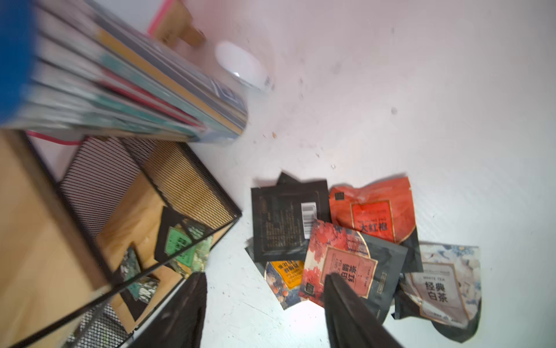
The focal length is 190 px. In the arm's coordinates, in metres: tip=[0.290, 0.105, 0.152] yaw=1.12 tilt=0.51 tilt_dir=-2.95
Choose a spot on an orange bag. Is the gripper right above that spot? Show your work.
Orange bag: at (373, 209)
Spot straight below the gripper: (309, 215)
Offset right in the image ≈ 0.066 m
Offset up in the image ≈ 0.011 m
Image right, in the arm's axes = (cos(yaw), sin(yaw)) = (cos(1.12), sin(1.12)) = (0.436, 0.900)
Image up, in the arm's axes = (-sin(yaw), cos(yaw)) = (-0.900, 0.436)
Move = offset right * image right + offset up * image up = 0.066 * (0.436, 0.900) + 0.011 * (-0.900, 0.436) = (0.019, 0.064) m
New position = tip + move = (0.290, 0.105) + (0.019, 0.064) = (0.309, 0.169) m
Distance to move = sqrt(0.019^2 + 0.064^2) = 0.067 m
Lined up (within 0.02 m)? 0.067 >= 0.02, so no
